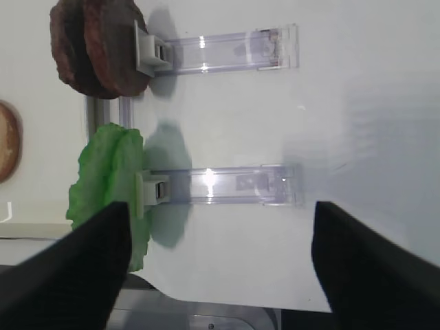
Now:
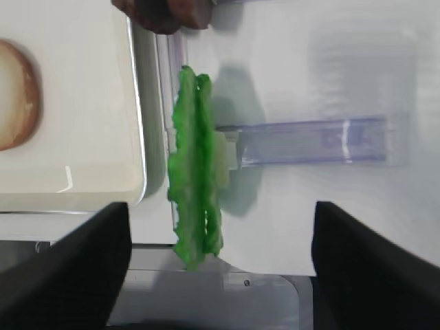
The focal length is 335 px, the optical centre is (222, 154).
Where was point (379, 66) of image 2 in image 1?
[277, 126]
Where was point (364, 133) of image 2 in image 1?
[269, 178]
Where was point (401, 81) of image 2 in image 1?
[295, 138]
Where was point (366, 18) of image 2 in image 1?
[266, 90]
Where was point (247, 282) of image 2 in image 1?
[211, 325]
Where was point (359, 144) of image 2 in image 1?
[267, 187]
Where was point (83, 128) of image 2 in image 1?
[50, 170]
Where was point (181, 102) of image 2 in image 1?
[89, 148]
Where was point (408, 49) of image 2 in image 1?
[298, 113]
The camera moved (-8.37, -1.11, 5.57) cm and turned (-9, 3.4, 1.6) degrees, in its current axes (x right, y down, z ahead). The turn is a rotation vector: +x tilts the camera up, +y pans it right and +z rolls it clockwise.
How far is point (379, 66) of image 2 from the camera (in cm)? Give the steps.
In image 1: (277, 126)
Lens distortion: small
Without the rotation = (277, 126) rotated by (9, -3.4, -1.6) degrees = (256, 71)
Parallax in x = 256 - 379 = -123 px
Pixels from centre = 256 - 222 = 34 px
Depth = (focal length × move right - pixels from centre × move ahead) / parallax = (335 × (-8.37) - 34 × 5.57) / (-123) = (-2803.95 - 189.38) / (-123) = -2993.33 / (-123) = 24.3 cm
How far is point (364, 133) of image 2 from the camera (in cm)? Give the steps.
In image 1: (269, 178)
Lens distortion: small
Without the rotation = (269, 178) rotated by (9, -3.4, -1.6) degrees = (249, 124)
Parallax in x = 249 - 364 = -115 px
Pixels from centre = 249 - 222 = 27 px
Depth = (focal length × move right - pixels from centre × move ahead) / parallax = (335 × (-8.37) - 27 × 5.57) / (-115) = (-2803.95 - 150.39) / (-115) = -2954.34 / (-115) = 25.7 cm
